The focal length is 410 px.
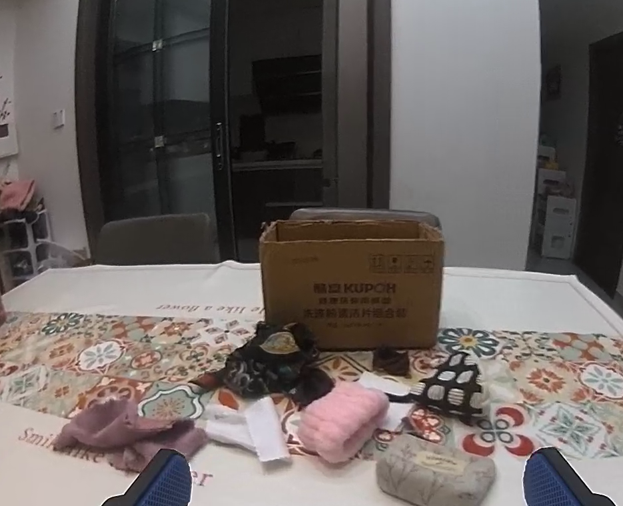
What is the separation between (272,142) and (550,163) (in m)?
2.780

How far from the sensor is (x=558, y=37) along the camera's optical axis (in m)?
3.184

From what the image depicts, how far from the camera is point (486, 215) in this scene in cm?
156.1

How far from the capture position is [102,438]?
0.350m

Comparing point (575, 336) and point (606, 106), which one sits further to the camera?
point (606, 106)

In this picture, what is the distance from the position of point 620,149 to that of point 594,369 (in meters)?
2.982

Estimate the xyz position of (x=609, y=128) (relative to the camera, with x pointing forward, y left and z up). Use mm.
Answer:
(2637, -2367, 1170)

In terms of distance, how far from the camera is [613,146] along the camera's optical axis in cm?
258.2

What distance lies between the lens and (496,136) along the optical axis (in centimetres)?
146.5

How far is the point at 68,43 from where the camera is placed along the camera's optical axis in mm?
1723

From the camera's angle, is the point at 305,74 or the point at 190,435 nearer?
the point at 190,435

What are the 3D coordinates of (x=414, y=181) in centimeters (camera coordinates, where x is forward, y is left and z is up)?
(159.8, -40.4, 29.4)

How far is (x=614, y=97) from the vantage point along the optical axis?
247.5 centimetres

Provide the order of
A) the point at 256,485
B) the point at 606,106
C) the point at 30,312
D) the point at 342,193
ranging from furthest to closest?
the point at 606,106 → the point at 342,193 → the point at 30,312 → the point at 256,485

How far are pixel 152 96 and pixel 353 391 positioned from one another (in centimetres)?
193.4

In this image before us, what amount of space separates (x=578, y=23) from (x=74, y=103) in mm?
3952

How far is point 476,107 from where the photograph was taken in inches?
57.24

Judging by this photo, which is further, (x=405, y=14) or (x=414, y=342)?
(x=405, y=14)

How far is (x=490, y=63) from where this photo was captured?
138.9cm

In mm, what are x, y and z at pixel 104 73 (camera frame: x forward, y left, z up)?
(1848, 1102, 1001)

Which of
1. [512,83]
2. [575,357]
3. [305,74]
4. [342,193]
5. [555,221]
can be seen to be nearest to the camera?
[575,357]

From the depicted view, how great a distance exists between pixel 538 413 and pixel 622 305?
2.706 meters

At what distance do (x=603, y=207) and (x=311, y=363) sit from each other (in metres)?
3.322
